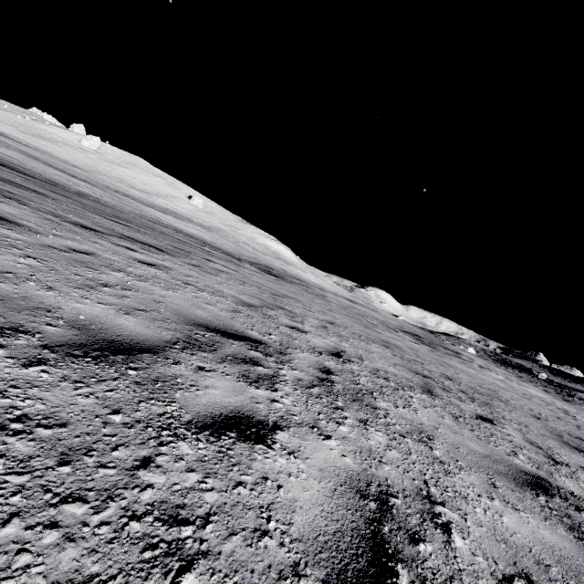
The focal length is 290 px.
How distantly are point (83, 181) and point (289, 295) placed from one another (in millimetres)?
26239

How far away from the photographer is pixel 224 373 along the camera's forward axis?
8.77ft

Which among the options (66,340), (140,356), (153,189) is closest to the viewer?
(66,340)

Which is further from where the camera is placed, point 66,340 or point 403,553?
point 66,340

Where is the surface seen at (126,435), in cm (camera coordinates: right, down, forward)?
(-86, 74, 151)

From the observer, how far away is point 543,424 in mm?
8672

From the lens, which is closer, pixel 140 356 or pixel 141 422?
pixel 141 422

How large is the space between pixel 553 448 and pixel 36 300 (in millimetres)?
8869

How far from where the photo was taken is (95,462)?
50.9 inches

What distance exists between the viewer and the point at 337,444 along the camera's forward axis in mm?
2348

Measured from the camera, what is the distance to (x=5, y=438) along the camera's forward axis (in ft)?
4.00

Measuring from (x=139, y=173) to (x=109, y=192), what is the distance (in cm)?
4326

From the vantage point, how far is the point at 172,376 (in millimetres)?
2240

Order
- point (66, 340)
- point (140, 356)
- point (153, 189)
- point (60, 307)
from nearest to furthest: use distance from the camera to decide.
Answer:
point (66, 340), point (140, 356), point (60, 307), point (153, 189)

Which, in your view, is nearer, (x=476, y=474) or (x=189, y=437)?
(x=189, y=437)

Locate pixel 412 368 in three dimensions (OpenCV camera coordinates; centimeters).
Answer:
(333, 210, 803)

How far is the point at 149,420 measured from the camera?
5.53ft

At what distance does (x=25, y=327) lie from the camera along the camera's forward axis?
2018mm

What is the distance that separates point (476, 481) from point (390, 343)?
9.00 metres

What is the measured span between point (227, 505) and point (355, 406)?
2232 mm

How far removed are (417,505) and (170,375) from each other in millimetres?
2013

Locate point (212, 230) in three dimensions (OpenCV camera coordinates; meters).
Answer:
(-13.80, -10.65, 50.47)

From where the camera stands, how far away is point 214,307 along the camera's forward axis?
487 centimetres
